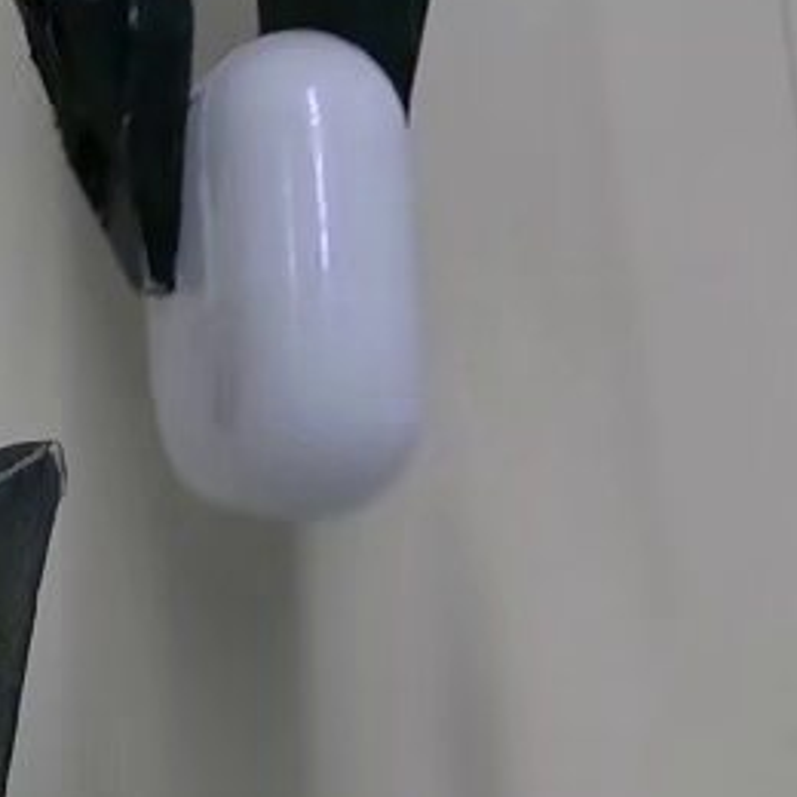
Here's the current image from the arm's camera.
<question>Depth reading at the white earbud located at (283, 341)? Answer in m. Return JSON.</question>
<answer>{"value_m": 0.115}</answer>
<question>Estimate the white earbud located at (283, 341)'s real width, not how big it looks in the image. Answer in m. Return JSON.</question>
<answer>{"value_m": 0.024}</answer>
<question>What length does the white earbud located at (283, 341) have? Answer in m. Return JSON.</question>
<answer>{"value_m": 0.052}</answer>
